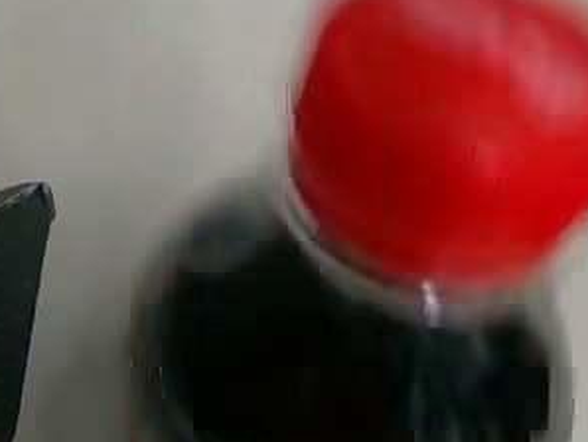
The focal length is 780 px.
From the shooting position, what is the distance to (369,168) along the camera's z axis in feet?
0.242

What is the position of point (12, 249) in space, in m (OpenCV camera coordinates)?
(-0.032, 0.003, 0.087)

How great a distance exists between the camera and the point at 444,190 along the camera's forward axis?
76 millimetres

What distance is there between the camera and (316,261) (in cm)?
8.5

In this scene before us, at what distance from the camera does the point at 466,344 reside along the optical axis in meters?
0.088

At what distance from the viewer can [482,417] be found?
9.4cm

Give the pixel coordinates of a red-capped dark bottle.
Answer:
(417,265)

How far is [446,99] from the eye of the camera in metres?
0.072

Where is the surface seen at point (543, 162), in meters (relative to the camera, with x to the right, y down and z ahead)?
(0.025, -0.006, 0.078)

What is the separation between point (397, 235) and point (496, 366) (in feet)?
0.086

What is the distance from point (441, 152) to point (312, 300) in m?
0.023

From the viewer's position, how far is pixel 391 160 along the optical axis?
0.074 m

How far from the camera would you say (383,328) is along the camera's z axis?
0.084 meters
